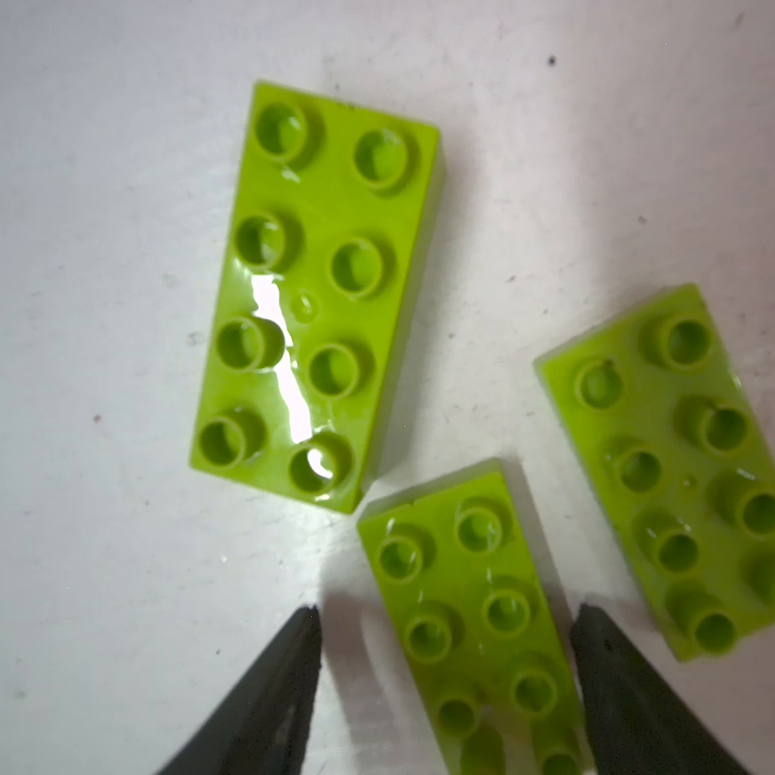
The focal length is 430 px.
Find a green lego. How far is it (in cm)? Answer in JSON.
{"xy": [643, 385], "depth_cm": 8.0}
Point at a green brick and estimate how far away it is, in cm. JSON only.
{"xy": [441, 537], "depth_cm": 8.6}
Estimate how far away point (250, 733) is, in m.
0.063
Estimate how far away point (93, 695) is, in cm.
10.7
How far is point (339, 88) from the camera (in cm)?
8.8
